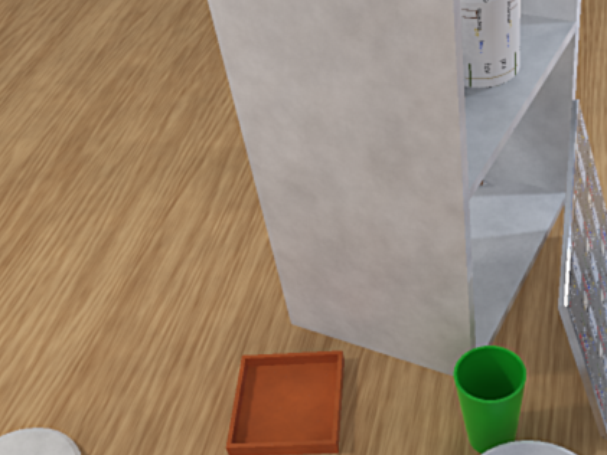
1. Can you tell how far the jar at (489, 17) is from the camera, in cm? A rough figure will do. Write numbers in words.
eighty-nine centimetres
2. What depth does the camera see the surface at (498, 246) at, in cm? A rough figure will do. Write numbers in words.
one hundred fifteen centimetres
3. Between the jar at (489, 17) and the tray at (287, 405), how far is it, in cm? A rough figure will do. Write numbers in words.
forty-eight centimetres
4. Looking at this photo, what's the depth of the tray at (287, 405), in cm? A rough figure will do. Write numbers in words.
one hundred two centimetres
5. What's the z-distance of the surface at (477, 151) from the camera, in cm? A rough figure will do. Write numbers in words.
eighty-eight centimetres
